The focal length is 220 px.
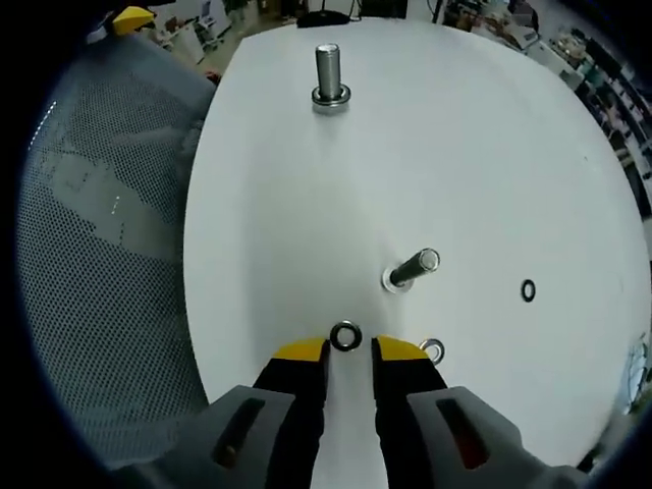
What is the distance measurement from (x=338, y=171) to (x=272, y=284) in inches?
3.81

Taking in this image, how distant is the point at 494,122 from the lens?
0.588ft

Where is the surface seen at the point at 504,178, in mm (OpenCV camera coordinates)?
(157, -63, 157)

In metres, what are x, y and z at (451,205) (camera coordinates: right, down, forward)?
(0.085, -0.030, 0.150)

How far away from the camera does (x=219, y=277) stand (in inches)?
5.50

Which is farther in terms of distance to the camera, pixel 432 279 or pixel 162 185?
pixel 162 185

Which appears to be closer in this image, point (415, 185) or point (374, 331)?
point (374, 331)

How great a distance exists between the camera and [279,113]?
7.21 inches

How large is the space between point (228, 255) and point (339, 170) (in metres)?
0.11

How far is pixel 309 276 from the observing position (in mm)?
139

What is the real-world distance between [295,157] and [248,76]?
199 millimetres

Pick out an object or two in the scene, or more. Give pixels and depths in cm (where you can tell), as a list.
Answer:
- grey mesh chair [102, 255]
- dark washer [345, 336]: 12.8 cm
- short threaded stud [413, 268]: 8.8 cm
- white table [458, 153]: 16.4 cm
- taller stud [328, 73]: 13.9 cm

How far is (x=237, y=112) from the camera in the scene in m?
0.19

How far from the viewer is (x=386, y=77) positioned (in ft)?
0.65

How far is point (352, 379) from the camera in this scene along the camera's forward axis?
119 millimetres

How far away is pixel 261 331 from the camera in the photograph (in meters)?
0.13

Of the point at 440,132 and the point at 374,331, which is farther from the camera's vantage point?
the point at 440,132
